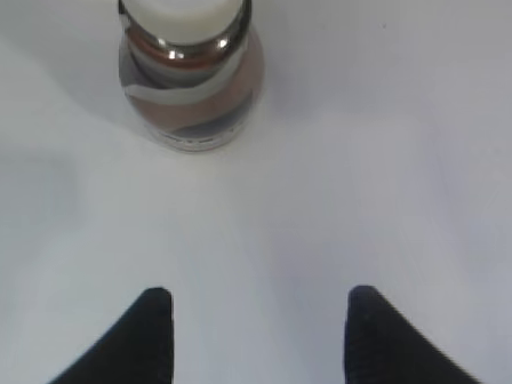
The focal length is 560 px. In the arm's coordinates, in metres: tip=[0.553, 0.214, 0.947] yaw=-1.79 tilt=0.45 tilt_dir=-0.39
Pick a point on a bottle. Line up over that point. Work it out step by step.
Bottle: at (192, 61)
Spot straight below the gripper: (228, 263)
Error right in the image: about -0.016 m
Error up in the image: about 0.068 m
Image right, in the arm's axes = (cos(yaw), sin(yaw)) = (cos(-1.79), sin(-1.79)) = (-0.217, -0.976)
Image up, in the arm's axes = (-sin(yaw), cos(yaw)) = (0.976, -0.217)
Move = error right * image right + error up * image up = -0.016 * (-0.217, -0.976) + 0.068 * (0.976, -0.217) = (0.070, 0.001) m
Goal = tip + move = (0.553, 0.214) + (0.070, 0.001) = (0.623, 0.215) m
Distance to move = sqrt(0.070^2 + 0.001^2) = 0.070 m
Lined up before the move (within 0.02 m)? 0.070 >= 0.02, so no
